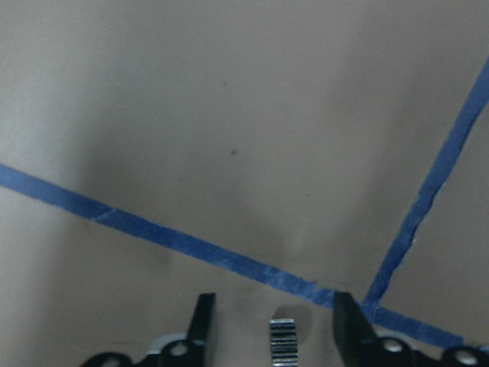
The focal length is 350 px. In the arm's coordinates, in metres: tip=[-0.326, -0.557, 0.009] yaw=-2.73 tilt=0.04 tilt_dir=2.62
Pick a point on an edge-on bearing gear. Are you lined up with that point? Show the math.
Edge-on bearing gear: pixel (283, 342)
Where the gripper would land: (270, 293)
Error right in the image ≈ 0.006 m
Error up in the image ≈ -0.027 m
Image right, in the arm's axes = (cos(yaw), sin(yaw)) = (cos(-2.73), sin(-2.73)) = (-0.916, -0.400)
Image up, in the arm's axes = (-sin(yaw), cos(yaw)) = (0.400, -0.916)
Move = error right × image right + error up × image up = 0.006 × (-0.916, -0.400) + (-0.027) × (0.400, -0.916) = (-0.016, 0.022) m
Goal = tip + move = (-0.326, -0.557) + (-0.016, 0.022) = (-0.342, -0.535) m
Length of the move = √((-0.016)² + 0.022²) = 0.027 m
Lined up (within 0.02 m)? 0.027 ≥ 0.02, so no
